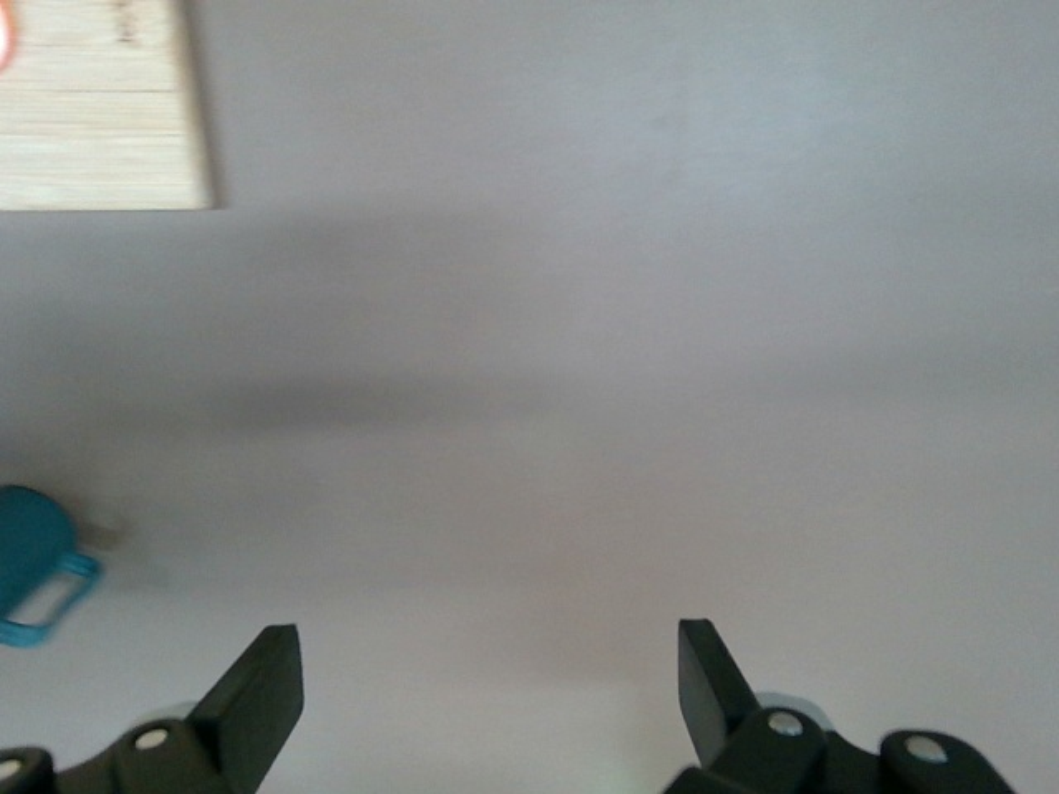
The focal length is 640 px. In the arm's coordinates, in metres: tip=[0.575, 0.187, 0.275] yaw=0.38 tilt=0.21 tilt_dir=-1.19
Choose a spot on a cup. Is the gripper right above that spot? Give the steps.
Cup: at (33, 564)
Going straight down, the gripper lands at: (512, 358)
Offset right in the image ≈ -0.307 m
Offset up in the image ≈ -0.116 m
Image right, in the arm's axes = (cos(yaw), sin(yaw)) = (cos(0.38), sin(0.38)) = (0.929, 0.371)
Image up, in the arm's axes = (-sin(yaw), cos(yaw)) = (-0.371, 0.929)
Move = offset right × image right + offset up × image up = -0.307 × (0.929, 0.371) + (-0.116) × (-0.371, 0.929) = (-0.242, -0.222) m
New position = tip + move = (0.575, 0.187) + (-0.242, -0.222) = (0.333, -0.035) m
Length of the move = √((-0.242)² + (-0.222)²) = 0.328 m
Lined up (within 0.02 m)? 0.328 ≥ 0.02, so no
